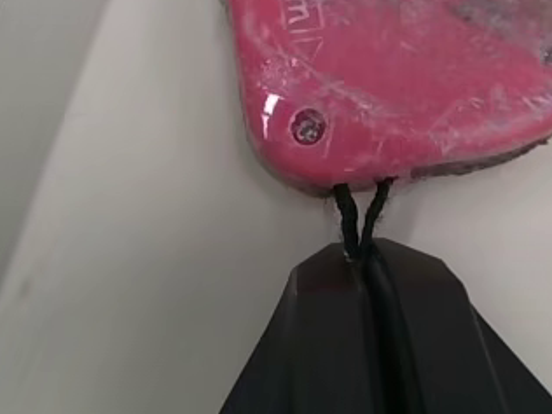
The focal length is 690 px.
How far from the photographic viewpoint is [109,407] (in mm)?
97

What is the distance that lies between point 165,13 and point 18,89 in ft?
0.087

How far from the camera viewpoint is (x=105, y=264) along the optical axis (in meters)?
0.103

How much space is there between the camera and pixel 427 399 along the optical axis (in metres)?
0.063

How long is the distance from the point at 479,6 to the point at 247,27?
0.033 meters

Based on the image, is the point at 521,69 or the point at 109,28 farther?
the point at 109,28

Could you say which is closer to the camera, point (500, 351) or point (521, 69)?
point (500, 351)

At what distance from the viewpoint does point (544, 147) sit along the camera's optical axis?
0.352 ft

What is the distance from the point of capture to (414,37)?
0.094 m

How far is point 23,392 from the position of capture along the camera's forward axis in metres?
0.098

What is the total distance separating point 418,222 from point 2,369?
0.212 ft

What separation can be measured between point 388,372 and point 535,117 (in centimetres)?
4.2

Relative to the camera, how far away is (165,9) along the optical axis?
114mm

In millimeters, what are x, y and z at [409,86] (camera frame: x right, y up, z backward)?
(18, 16, -92)

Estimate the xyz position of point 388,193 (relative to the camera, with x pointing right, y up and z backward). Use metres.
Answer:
(0.017, 0.002, -0.102)

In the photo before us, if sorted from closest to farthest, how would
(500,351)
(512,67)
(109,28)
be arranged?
1. (500,351)
2. (512,67)
3. (109,28)

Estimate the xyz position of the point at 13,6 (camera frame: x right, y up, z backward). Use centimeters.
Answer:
(-4.3, 3.3, -11.3)

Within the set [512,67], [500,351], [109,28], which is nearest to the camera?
[500,351]

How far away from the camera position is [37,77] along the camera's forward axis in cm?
11.0

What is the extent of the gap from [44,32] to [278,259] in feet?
0.176

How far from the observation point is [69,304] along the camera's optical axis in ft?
0.333

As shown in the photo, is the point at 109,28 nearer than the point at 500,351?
No
